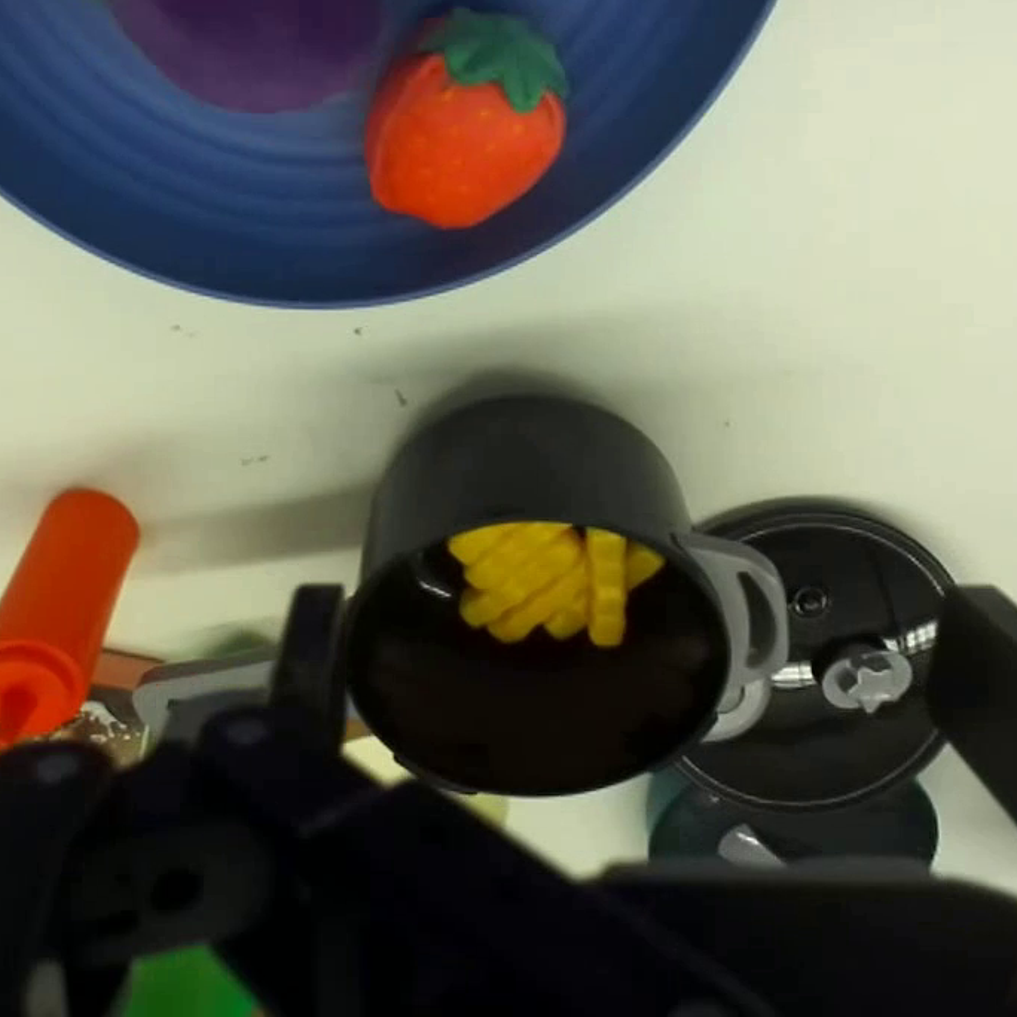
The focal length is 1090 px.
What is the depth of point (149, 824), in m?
0.111
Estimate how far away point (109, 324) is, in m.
0.359
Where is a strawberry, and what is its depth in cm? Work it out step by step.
Pixel: (467, 104)
Edges: (431, 223), (506, 15)
Span in pixels = sqrt((506 - 431)^2 + (223 - 15)^2) = 221 px
Actual span: about 5.5 cm
Distance = focal length * actual span / span in pixels = 1090 * 5.5 / 221 = 27.1 cm
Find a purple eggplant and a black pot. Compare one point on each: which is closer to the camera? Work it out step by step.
Purple eggplant: pixel (249, 18), depth: about 30.1 cm
Black pot: pixel (533, 717), depth: about 37.8 cm
Comparison: 30.1 < 37.8
Closer: purple eggplant
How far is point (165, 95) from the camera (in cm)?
31.6
